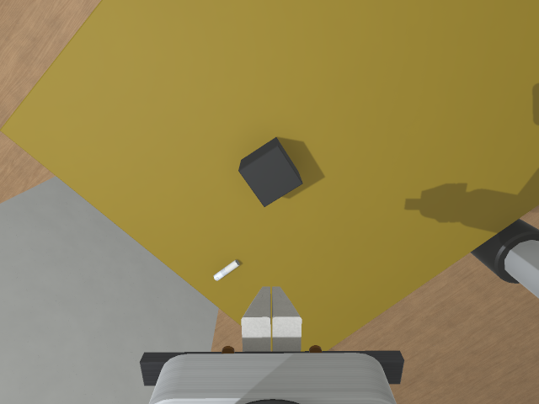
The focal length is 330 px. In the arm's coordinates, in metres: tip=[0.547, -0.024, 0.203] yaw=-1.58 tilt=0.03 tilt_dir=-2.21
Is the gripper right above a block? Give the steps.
Block: at (269, 172)
Where the gripper would land: (266, 175)
Gap right in the picture ≈ 0.004 m
Gap up in the picture ≈ 0.003 m
Picture right, in the arm's axes = (cos(yaw), sin(yaw)) = (cos(-1.58), sin(-1.58)) = (-0.009, -1.000)
Picture up, in the arm's axes = (-sin(yaw), cos(yaw)) = (1.000, -0.009)
Move = gap right × picture right + gap up × picture up = 0.004 × (-0.009, -1.000) + 0.003 × (1.000, -0.009) = (0.003, -0.004) m
Goal = tip + move = (0.547, -0.024) + (0.003, -0.004) = (0.550, -0.028) m
Distance to move = √(0.003² + (-0.004)²) = 0.005 m
Lined up (within 0.02 m)? 0.005 < 0.02, so yes
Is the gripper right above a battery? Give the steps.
Battery: at (226, 270)
Where the gripper would land: (266, 175)
Gap right in the picture ≈ -0.062 m
Gap up in the picture ≈ -0.163 m
Picture right, in the arm's axes = (cos(yaw), sin(yaw)) = (cos(-1.58), sin(-1.58)) = (-0.009, -1.000)
Picture up, in the arm's axes = (-sin(yaw), cos(yaw)) = (1.000, -0.009)
Move = gap right × picture right + gap up × picture up = -0.062 × (-0.009, -1.000) + (-0.163) × (1.000, -0.009) = (-0.162, 0.063) m
Goal = tip + move = (0.547, -0.024) + (-0.162, 0.063) = (0.385, 0.039) m
Distance to move = √((-0.162)² + 0.063²) = 0.174 m
Lined up (within 0.02 m)? 0.174 ≥ 0.02, so no
